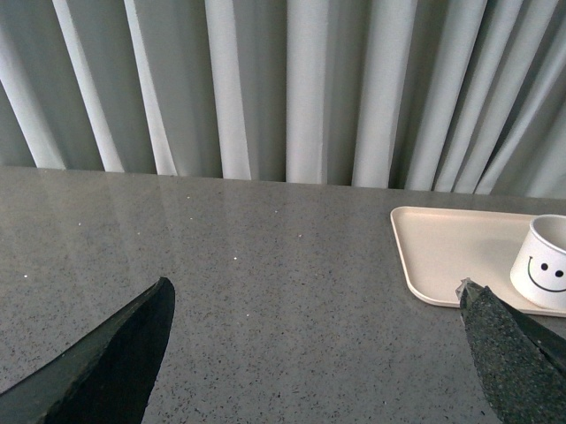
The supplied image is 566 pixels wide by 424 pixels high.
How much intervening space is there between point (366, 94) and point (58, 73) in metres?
0.577

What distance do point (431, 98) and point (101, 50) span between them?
571 mm

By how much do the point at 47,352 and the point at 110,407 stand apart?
1.231ft

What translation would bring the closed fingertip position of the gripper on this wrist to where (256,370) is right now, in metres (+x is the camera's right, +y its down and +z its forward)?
(-0.035, 0.130, 0.246)

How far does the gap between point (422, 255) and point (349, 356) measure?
213 millimetres

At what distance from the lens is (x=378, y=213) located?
24.01 inches

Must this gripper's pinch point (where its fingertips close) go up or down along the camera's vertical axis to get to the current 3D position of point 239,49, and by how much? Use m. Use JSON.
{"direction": "up", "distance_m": 0.292}

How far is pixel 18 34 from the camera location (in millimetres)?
614

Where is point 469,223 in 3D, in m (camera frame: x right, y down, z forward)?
(0.309, 0.009, 0.579)

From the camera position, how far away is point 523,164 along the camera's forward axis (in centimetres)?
66.2

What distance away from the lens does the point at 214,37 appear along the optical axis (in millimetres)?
564

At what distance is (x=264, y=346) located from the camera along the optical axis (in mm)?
370

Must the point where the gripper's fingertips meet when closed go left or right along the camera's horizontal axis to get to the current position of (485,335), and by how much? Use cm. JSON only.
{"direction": "right", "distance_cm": 4.2}

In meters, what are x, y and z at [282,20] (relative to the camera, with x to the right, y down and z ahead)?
(0.000, -0.322, 0.573)

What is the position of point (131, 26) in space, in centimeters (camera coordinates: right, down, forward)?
(-23.7, -30.0, 54.8)

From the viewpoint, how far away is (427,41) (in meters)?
0.564

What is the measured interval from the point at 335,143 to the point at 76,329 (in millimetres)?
520

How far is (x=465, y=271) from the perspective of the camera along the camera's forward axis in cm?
47.5

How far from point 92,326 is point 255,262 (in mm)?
209

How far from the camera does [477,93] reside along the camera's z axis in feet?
1.832

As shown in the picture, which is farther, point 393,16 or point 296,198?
point 296,198

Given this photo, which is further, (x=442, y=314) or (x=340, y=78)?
(x=340, y=78)

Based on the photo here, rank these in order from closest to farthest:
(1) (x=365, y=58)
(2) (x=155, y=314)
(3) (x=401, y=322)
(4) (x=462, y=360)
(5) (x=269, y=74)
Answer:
(2) (x=155, y=314) → (4) (x=462, y=360) → (3) (x=401, y=322) → (1) (x=365, y=58) → (5) (x=269, y=74)

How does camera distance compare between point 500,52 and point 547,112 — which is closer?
point 500,52

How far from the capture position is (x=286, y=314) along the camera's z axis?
410 millimetres

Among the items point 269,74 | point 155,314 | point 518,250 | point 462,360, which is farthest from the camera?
point 269,74

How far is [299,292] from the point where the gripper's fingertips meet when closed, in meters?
0.347
